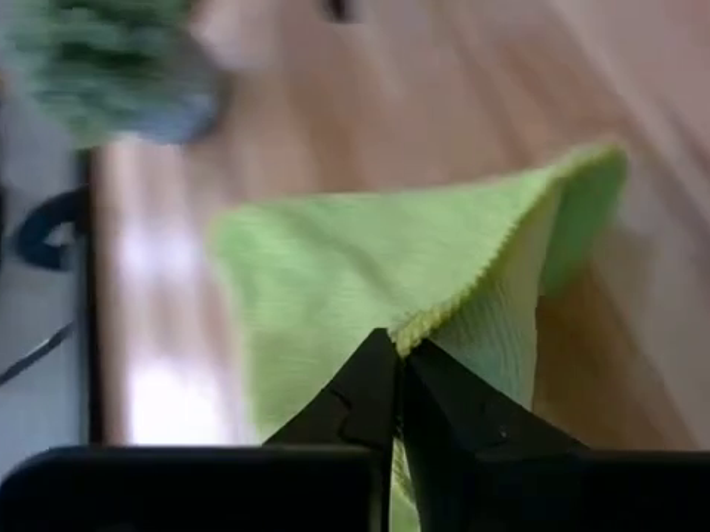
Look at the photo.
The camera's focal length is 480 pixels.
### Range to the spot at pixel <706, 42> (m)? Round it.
0.19 meters

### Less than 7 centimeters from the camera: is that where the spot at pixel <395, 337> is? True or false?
false

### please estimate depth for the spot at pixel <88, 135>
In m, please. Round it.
0.34 meters

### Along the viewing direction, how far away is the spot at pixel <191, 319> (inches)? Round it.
13 inches

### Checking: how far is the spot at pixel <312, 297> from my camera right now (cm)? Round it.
27 centimeters

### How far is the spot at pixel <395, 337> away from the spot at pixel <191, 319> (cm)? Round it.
27 centimeters

